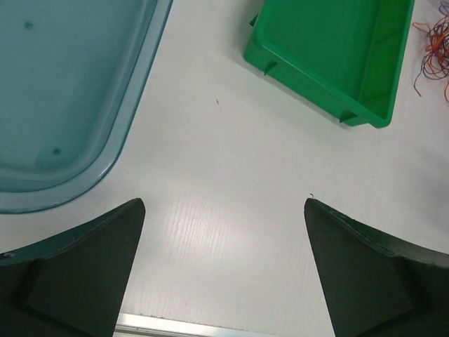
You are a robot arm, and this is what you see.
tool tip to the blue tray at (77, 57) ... 265 millimeters
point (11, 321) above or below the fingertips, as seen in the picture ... below
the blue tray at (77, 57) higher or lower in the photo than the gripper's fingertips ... higher
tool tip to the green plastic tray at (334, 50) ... 427 millimeters
